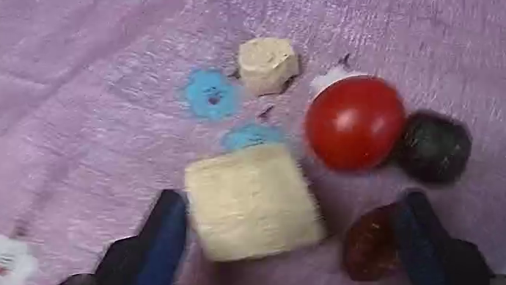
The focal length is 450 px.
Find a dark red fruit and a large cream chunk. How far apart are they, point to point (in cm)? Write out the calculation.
Dark red fruit: pixel (368, 243), depth ~ 11.9 cm
Large cream chunk: pixel (251, 214), depth ~ 11.2 cm
Offset across the image ~ 3.4 cm
Depth offset = 11.9 - 11.2 = 0.7 cm
Total distance = sqrt(offset across the image**2 + depth offset**2) = sqrt(3.4**2 + 0.7**2) = 3.5 cm
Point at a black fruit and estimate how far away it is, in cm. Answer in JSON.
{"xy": [435, 148], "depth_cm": 13.3}
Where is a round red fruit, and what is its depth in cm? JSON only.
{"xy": [355, 122], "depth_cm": 12.9}
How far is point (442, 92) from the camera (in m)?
0.166
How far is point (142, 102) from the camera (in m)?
0.165
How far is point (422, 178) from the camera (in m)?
0.138
